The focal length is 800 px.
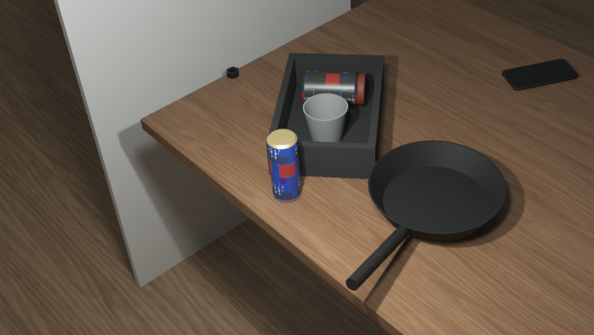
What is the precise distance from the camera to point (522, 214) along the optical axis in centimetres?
139.3

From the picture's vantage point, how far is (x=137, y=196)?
6.950ft

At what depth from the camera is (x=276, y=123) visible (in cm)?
150.6

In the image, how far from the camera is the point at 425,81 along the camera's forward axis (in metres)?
1.703

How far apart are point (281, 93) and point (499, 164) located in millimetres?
442

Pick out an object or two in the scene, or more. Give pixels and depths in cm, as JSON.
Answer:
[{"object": "can", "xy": [284, 164], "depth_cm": 138.8}, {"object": "jar", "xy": [335, 85], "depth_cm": 160.3}, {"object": "phone", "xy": [539, 74], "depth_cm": 168.3}, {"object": "cup", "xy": [325, 111], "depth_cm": 157.7}]

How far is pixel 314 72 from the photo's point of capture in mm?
1625

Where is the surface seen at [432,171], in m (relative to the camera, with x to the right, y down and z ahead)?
(0.253, 0.008, 1.483)

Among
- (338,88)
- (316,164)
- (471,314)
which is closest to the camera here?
(471,314)

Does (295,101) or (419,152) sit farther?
(295,101)

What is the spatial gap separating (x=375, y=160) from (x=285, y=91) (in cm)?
24.3

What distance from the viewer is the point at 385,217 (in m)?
1.378

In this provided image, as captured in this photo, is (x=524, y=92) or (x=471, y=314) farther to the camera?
(x=524, y=92)

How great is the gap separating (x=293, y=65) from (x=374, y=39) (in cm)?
27.6

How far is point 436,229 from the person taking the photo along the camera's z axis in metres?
1.372

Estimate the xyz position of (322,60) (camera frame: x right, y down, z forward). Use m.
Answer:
(0.053, -0.223, 1.667)

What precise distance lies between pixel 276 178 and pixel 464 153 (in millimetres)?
353

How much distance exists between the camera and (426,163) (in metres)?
1.493
